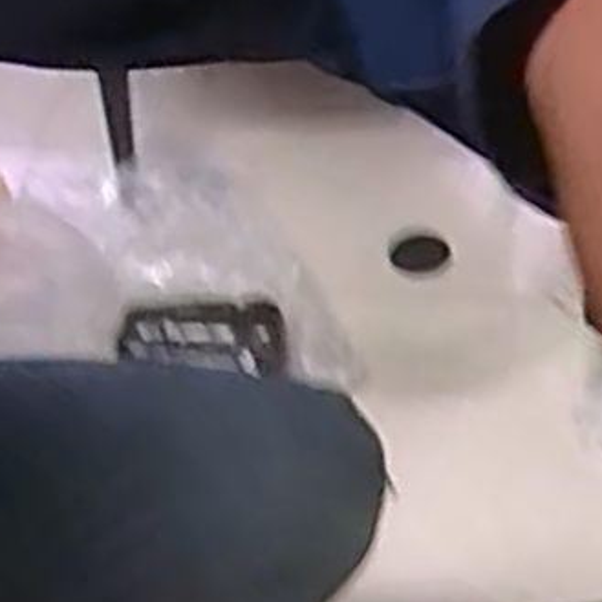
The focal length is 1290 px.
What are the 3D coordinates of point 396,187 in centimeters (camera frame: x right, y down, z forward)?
(10.6, -12.6, 143.1)

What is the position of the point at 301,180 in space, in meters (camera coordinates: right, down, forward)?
(0.000, -0.136, 1.462)

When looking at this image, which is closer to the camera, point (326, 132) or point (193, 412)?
point (193, 412)

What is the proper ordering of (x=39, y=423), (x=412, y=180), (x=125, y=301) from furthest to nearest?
1. (x=412, y=180)
2. (x=125, y=301)
3. (x=39, y=423)

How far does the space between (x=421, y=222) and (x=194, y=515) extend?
2.579 feet

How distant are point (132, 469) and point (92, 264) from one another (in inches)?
26.34

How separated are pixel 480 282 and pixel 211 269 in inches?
11.06

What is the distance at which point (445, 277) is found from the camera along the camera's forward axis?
1.370 metres

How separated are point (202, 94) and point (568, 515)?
0.656m

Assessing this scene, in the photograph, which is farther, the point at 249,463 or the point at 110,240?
the point at 110,240

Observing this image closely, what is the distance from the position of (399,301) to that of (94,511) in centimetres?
75.6

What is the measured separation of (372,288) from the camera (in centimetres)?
139.3

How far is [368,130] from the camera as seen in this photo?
147.6cm

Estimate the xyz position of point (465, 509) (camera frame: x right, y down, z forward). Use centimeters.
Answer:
(16.5, 20.9, 129.4)

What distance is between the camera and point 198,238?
4.404 feet

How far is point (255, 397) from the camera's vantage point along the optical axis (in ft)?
2.336

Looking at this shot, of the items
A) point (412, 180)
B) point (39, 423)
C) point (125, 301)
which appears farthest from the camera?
point (412, 180)

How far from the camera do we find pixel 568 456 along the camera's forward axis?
124.4cm

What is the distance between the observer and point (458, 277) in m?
1.367

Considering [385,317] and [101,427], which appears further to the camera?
[385,317]

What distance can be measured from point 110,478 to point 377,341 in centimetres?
73.4

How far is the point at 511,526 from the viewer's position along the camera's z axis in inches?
49.85

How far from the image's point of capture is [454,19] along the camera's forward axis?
0.246 meters
